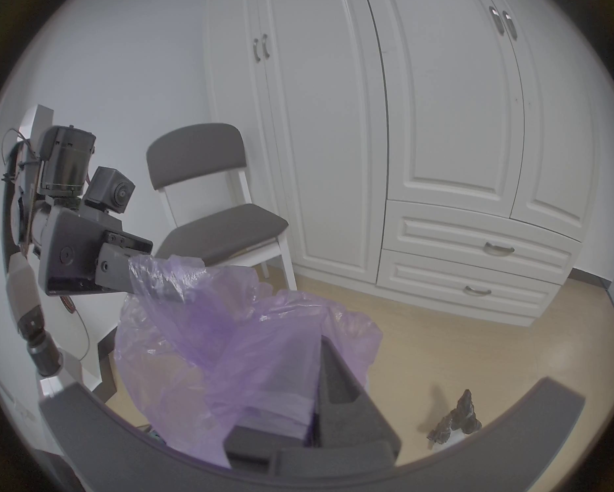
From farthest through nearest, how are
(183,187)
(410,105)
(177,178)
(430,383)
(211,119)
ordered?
(183,187) > (211,119) > (177,178) > (430,383) > (410,105)

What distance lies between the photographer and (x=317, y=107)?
1.486ft

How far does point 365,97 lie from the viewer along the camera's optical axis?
1.231ft

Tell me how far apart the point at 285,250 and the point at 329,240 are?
0.867 ft

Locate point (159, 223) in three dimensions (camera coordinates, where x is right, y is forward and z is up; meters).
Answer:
(-0.803, 0.743, 0.127)

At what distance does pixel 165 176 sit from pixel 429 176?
87.6 cm

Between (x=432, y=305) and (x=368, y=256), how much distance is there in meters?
0.356

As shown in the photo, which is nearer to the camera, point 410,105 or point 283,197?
point 410,105

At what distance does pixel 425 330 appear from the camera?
0.536 m

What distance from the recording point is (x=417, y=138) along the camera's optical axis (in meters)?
0.366

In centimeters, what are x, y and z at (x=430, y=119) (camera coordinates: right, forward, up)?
(32.3, 32.2, 33.4)

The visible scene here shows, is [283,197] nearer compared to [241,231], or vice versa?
[241,231]

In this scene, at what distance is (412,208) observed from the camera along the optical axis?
46.9 centimetres

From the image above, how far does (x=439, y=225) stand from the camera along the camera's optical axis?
0.445 meters

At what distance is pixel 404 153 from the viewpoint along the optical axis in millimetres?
407

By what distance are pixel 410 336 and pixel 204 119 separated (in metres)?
1.514

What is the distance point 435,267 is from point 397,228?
0.666 feet

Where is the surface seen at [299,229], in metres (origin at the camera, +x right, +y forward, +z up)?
(-0.033, 0.753, 0.074)

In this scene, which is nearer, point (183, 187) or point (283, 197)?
point (283, 197)

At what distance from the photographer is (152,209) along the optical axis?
69.8 cm

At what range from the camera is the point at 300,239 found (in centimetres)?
78.1

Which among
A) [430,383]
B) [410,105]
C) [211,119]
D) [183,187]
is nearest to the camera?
[410,105]

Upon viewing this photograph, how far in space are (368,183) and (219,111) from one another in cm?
76.4
